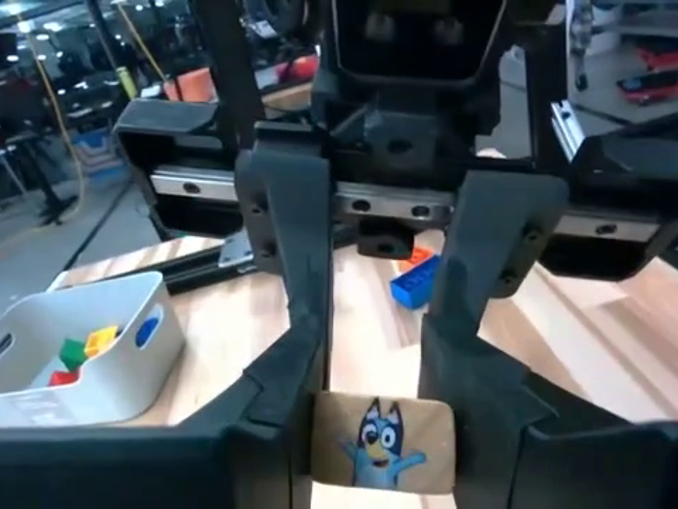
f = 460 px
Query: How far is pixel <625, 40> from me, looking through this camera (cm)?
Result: It's about 321.9 centimeters away.
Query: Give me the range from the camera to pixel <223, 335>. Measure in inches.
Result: 19.5 inches or so.
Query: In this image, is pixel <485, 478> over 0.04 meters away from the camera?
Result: Yes
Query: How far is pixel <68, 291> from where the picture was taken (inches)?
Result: Its depth is about 19.9 inches.
